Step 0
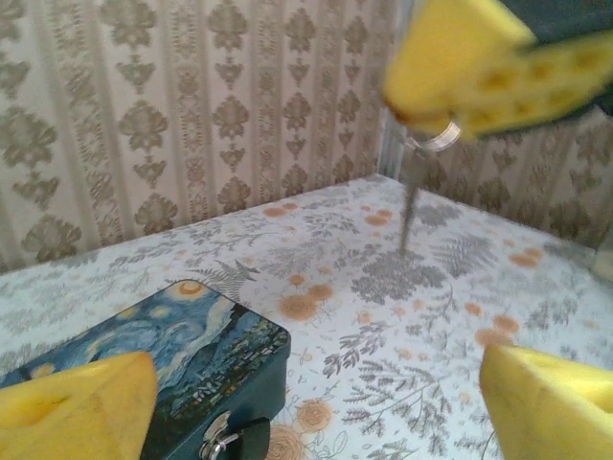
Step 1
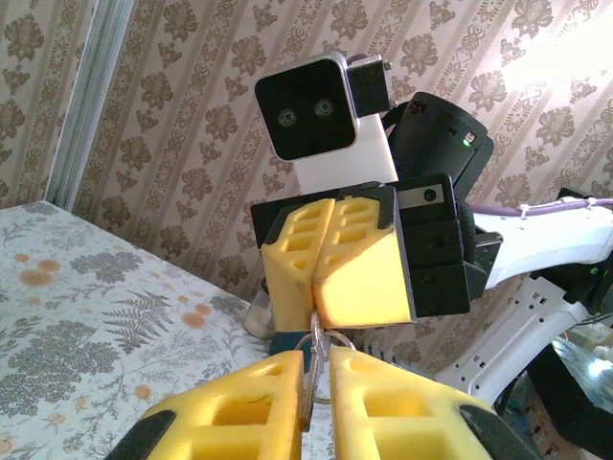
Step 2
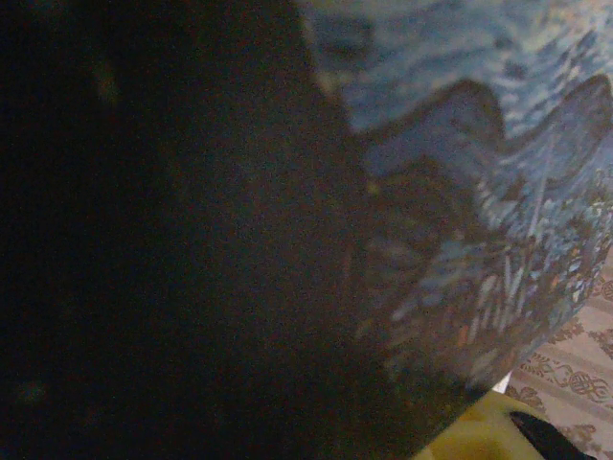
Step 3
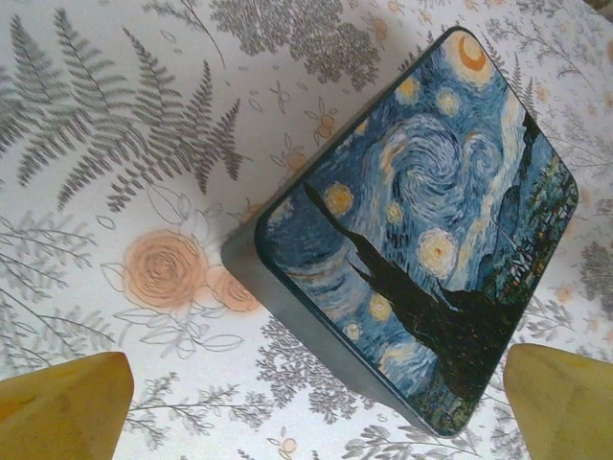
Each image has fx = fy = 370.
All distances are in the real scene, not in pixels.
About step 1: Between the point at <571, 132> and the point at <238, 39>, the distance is sixty-three centimetres.
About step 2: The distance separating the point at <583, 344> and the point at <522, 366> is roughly nine centimetres.
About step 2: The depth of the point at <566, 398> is fifty-two centimetres.
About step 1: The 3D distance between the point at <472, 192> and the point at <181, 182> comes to fifty-eight centimetres.
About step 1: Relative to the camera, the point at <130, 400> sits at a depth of forty-four centimetres.
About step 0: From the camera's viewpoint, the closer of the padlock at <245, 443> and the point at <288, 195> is the padlock at <245, 443>.
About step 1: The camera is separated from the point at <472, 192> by seventy-two centimetres.
